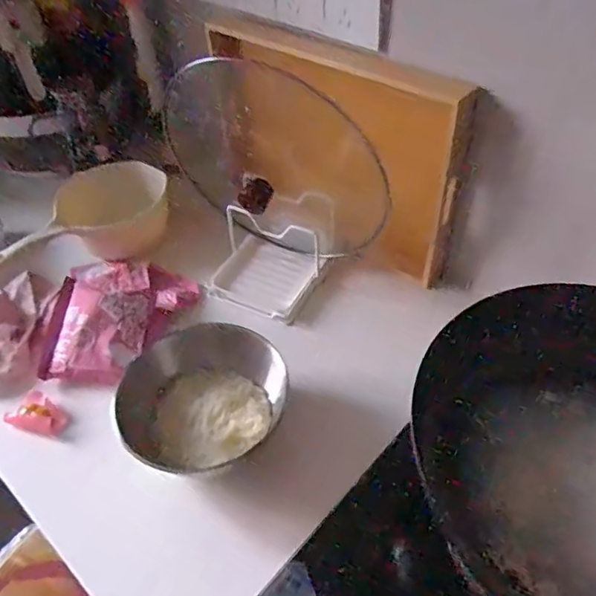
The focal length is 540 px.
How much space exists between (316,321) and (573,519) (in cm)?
38.3

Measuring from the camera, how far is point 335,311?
0.75 metres

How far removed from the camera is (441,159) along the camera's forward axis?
64.7cm

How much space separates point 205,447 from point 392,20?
535mm

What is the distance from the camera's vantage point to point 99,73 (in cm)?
85.9

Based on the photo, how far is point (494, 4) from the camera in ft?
1.85

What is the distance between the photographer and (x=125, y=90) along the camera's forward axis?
922 millimetres

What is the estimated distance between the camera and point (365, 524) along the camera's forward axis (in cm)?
51.3

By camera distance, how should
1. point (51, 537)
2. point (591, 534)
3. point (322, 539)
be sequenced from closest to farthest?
point (591, 534) < point (322, 539) < point (51, 537)

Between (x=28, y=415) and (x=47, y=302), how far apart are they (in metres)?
0.18

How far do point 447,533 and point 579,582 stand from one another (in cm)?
10.7

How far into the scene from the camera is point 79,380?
0.68 metres

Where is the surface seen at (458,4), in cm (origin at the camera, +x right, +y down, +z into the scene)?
(17.5, -31.9, 58.3)

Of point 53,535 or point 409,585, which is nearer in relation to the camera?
point 409,585

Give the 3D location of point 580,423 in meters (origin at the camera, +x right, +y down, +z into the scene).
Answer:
(0.272, 0.120, 0.516)

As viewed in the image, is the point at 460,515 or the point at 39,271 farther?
the point at 39,271

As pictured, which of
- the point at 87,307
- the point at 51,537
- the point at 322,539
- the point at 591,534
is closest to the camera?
the point at 591,534

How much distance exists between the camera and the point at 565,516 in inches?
18.49

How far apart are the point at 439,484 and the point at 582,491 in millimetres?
125

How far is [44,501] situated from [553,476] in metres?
0.54

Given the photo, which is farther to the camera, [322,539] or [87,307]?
[87,307]

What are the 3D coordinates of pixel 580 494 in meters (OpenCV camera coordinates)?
(0.252, 0.176, 0.481)

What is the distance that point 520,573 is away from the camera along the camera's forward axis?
1.470ft
